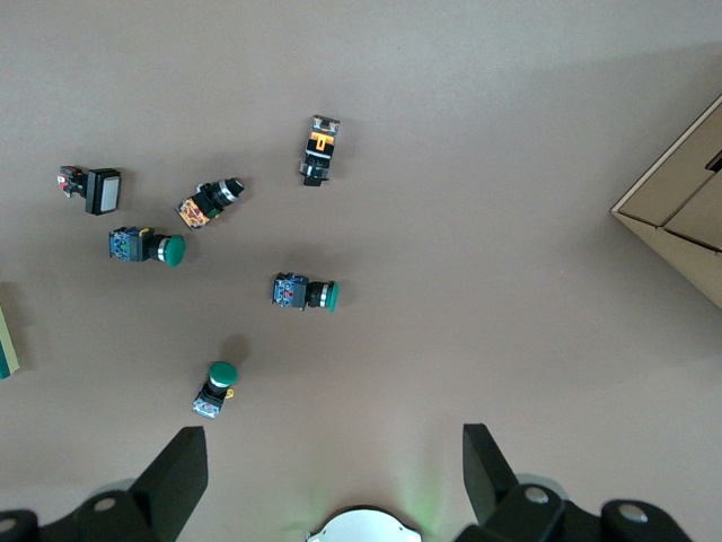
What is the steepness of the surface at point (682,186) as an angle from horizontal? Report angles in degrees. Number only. 90
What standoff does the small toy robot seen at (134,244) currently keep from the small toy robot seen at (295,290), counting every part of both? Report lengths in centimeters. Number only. 11.3
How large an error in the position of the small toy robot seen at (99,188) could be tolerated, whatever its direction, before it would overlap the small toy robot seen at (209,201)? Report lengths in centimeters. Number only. 7.0
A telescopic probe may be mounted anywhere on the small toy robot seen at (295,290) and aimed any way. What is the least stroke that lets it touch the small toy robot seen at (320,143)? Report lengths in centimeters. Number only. 11.4
